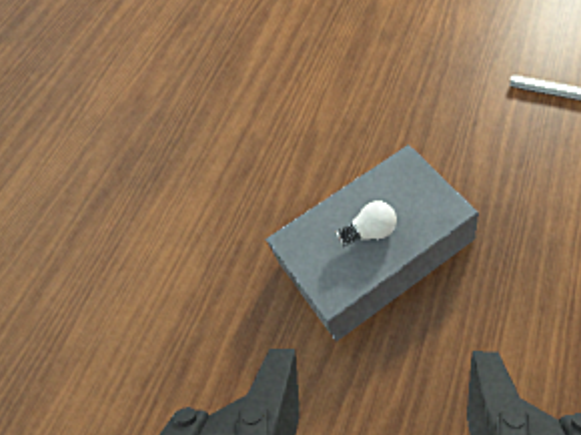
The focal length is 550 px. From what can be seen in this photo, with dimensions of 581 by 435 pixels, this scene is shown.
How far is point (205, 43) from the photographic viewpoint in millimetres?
506

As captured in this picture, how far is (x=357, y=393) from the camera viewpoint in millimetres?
320

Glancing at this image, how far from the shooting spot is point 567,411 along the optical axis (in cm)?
28.6

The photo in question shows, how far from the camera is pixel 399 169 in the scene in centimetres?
34.9

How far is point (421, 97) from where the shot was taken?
42.2 cm

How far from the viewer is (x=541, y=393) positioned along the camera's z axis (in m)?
0.294

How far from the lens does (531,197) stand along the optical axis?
35.6cm
